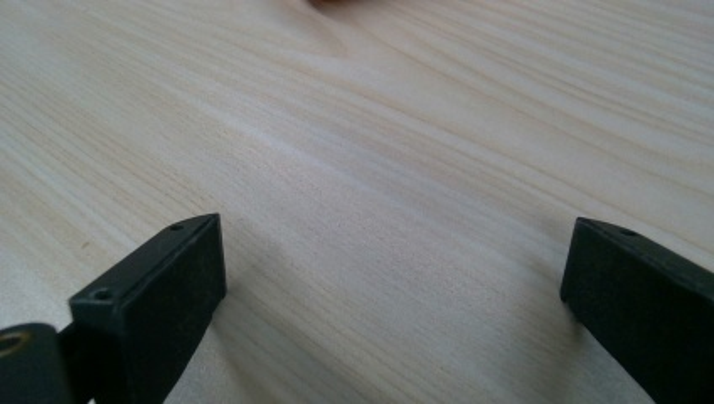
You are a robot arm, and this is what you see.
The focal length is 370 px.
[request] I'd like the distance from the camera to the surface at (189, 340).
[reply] 2.7 inches
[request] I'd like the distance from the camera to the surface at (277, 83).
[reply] 5.3 inches
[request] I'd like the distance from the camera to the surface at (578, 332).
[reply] 3.7 inches
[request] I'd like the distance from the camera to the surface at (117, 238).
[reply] 4.2 inches
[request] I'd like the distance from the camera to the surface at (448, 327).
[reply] 3.7 inches
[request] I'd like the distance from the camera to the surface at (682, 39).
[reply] 5.7 inches
